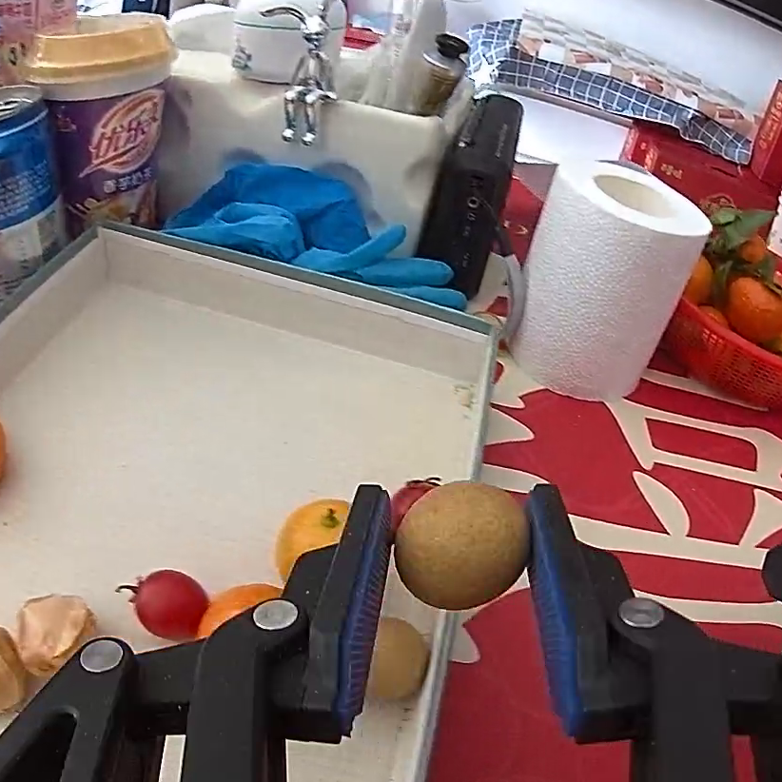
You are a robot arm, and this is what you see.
Does the tan round fruit seen at (460, 546) fit in 1cm of space side to side? Reply YES or NO.
NO

Tell me how wide the white paper roll is. No need to be exact.
Roughly 7cm.

What's the camera depth reading for the white paper roll? No need to be exact.
I'd estimate 23cm.

Checking: how far is the tan round fruit seen at (460, 546) from my camera right now? No need to be exact.
Estimated at 10cm.

How far does the camera sit from the blue can? No need to be exact.
The camera is 18cm from the blue can.

